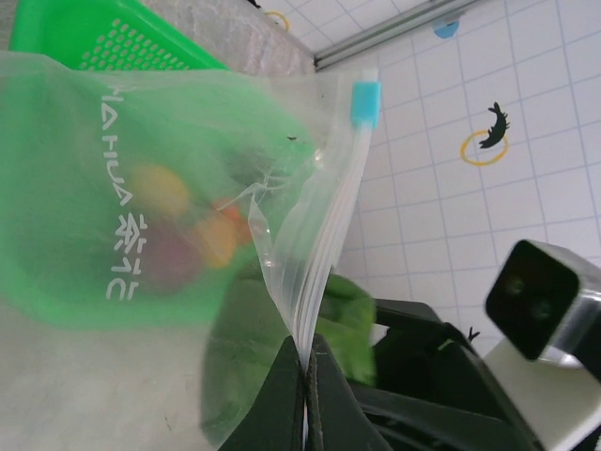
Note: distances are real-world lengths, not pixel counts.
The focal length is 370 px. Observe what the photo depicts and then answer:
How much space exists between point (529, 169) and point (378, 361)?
0.61m

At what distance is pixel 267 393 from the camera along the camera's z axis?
0.07 metres

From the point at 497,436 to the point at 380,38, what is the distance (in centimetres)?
80.8

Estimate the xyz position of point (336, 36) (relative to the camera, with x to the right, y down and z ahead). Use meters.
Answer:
(0.081, -0.414, 0.793)

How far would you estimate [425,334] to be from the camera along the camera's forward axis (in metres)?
0.19

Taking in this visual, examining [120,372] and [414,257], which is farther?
[414,257]

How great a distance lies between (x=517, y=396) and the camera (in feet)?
0.51

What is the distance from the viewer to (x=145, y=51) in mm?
338

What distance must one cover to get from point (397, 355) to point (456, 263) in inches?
22.54

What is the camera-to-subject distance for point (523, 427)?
0.463ft

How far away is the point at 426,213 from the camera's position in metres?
0.74

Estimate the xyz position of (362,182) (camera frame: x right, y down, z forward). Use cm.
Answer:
(14.0, -9.8, 81.4)

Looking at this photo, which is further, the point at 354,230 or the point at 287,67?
the point at 354,230

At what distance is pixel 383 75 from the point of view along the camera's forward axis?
794 millimetres

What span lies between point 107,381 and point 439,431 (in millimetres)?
320

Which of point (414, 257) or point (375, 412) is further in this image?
point (414, 257)

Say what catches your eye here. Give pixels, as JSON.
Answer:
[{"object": "zipper", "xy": [331, 230]}]

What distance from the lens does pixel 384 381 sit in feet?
0.64
